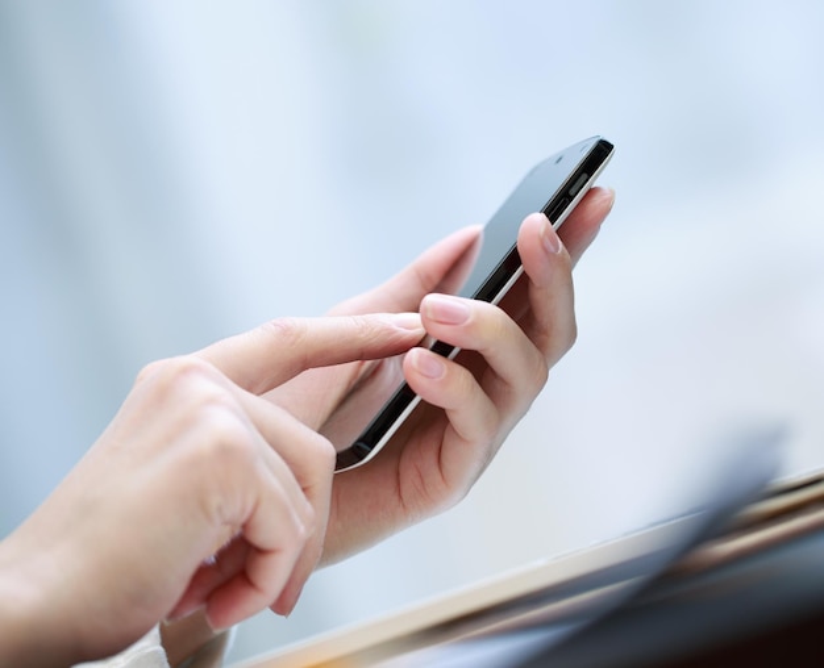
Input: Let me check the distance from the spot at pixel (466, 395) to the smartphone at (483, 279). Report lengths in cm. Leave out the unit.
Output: 4.0
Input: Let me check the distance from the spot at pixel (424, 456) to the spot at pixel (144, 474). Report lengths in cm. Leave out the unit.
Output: 14.3
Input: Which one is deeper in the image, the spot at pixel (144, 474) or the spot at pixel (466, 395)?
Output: spot at pixel (466, 395)
